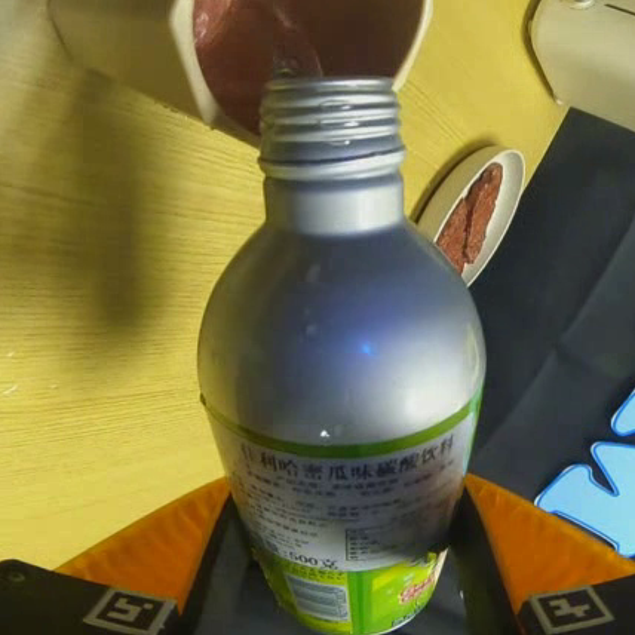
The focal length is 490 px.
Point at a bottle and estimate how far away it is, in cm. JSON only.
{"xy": [340, 331], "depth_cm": 8.0}
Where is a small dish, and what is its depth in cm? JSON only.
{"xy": [499, 156], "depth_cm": 47.2}
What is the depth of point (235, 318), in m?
0.086
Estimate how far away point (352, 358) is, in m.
0.080
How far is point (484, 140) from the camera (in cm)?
46.6
